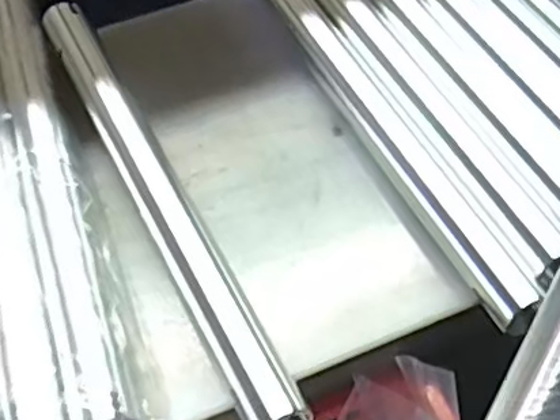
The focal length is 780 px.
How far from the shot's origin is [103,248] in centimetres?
42.8

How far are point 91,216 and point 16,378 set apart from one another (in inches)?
4.00

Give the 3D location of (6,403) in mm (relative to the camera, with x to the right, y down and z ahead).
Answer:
(-122, 87, 368)

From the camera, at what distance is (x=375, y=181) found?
0.435 meters

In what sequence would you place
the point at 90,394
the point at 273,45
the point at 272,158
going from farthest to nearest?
the point at 273,45
the point at 272,158
the point at 90,394

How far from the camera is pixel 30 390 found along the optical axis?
37.1 centimetres

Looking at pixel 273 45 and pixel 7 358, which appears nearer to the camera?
pixel 7 358

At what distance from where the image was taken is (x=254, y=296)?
1.343 ft

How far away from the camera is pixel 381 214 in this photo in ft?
1.385

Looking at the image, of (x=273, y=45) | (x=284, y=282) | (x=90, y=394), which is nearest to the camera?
(x=90, y=394)

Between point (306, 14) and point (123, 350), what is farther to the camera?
point (306, 14)

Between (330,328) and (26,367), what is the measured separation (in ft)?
0.473

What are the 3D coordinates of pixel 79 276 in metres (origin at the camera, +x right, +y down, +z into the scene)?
(-0.100, 0.034, 0.410)

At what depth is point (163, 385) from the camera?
1.280 feet

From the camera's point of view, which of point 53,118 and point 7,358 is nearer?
point 7,358

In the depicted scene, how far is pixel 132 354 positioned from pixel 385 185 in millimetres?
161

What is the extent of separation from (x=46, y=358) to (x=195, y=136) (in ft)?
0.538

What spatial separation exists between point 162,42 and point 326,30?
11.5cm

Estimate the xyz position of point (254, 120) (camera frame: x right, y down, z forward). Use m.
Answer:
(-0.015, -0.055, 0.485)

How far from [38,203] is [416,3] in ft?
0.842

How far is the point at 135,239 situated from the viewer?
0.439 m

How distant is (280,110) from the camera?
1.592 feet

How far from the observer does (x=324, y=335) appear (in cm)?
39.2
